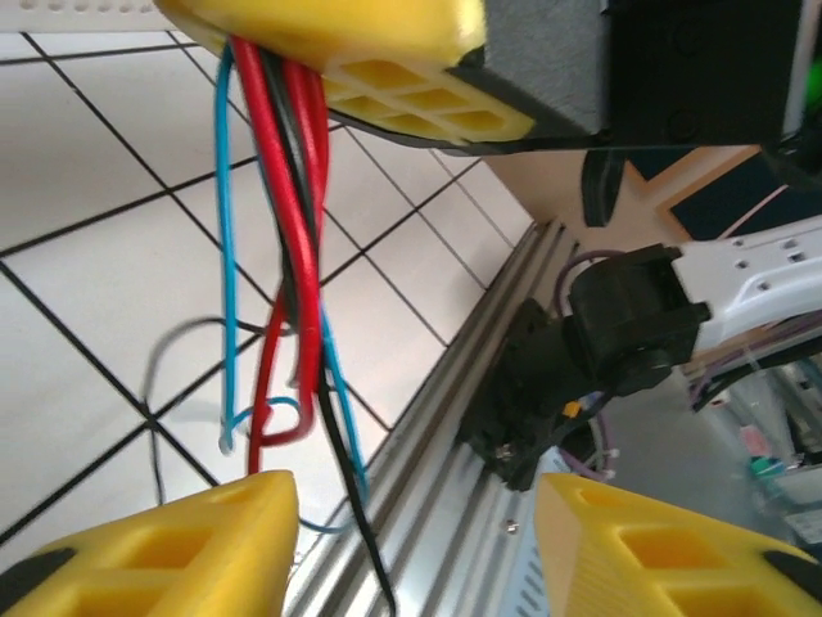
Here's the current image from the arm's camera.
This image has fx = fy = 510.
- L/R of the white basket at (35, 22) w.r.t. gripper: left
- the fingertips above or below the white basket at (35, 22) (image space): below
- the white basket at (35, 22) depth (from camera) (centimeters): 28.7
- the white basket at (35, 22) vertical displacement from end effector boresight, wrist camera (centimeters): 9.2 up
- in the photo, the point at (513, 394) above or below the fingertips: above
